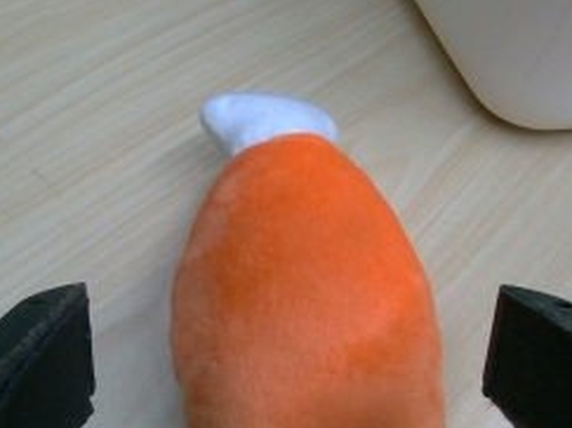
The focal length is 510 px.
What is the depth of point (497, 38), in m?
0.206
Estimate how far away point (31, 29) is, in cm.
24.9
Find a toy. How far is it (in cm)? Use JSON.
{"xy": [311, 339], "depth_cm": 12.3}
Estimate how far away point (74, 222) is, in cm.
19.6
